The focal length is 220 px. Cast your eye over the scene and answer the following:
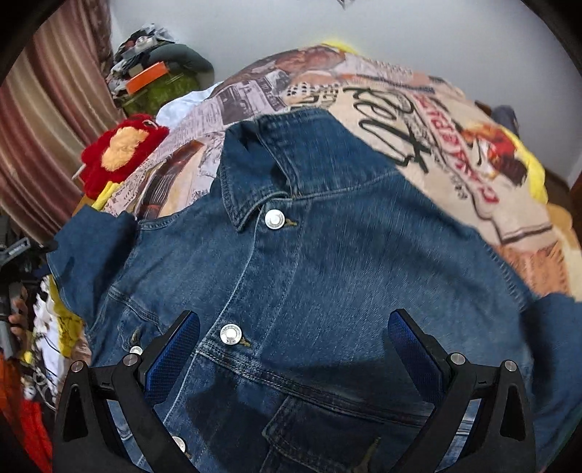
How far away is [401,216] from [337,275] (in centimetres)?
6.2

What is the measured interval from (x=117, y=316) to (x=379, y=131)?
39.1 centimetres

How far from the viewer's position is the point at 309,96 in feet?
1.04

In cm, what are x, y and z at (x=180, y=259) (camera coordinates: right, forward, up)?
(-12.1, 21.9, -1.6)

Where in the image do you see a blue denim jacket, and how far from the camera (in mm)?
[327,262], 162 mm

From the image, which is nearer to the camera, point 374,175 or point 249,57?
point 374,175

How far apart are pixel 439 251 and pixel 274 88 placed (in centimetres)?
51.6

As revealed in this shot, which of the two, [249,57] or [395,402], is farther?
[249,57]

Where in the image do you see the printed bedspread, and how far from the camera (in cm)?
(418, 120), 23.4 cm

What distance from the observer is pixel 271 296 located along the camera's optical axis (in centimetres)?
16.2

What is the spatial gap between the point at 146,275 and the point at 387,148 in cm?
31.7

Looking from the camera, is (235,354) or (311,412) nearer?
(311,412)

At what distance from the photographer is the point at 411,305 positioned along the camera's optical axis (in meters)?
0.14

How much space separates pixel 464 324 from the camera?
0.12 m

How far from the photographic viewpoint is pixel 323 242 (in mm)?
164

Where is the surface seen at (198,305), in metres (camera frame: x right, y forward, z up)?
(-0.078, 0.168, -0.050)

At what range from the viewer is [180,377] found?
0.13m

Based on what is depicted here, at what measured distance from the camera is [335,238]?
0.16 m

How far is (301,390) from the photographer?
121 mm
